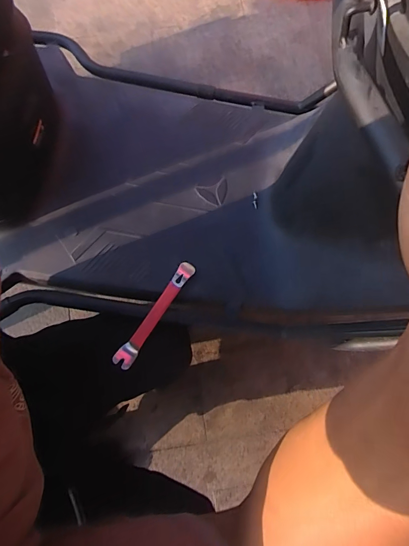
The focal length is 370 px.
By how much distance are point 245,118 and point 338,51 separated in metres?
0.45

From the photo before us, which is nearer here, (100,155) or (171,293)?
(171,293)

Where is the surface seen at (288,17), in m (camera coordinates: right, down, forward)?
(0.256, -0.782, 1.121)

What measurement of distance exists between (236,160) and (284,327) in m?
0.32

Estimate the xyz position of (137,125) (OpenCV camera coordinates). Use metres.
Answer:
(-0.125, -0.276, 0.684)

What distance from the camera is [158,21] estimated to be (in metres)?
1.11

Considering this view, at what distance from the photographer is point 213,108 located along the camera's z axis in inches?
28.38

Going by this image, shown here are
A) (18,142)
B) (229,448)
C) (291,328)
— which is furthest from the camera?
(229,448)

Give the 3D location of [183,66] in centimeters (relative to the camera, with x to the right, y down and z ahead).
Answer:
(-6.3, -60.6, 107.6)

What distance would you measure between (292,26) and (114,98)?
73.7cm

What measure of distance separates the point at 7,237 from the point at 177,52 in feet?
2.66

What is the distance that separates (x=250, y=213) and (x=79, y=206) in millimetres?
298

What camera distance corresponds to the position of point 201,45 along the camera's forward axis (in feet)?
3.58

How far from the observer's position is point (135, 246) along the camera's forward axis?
0.62 metres

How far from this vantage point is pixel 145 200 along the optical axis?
642 mm

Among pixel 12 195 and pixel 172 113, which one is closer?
pixel 12 195

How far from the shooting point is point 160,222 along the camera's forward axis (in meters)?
0.63

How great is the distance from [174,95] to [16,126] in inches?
12.99

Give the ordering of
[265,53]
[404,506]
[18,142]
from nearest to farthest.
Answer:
[404,506] < [18,142] < [265,53]

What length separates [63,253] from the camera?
603mm

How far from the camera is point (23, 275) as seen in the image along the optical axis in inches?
23.56

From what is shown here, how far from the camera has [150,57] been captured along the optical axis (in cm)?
108.7
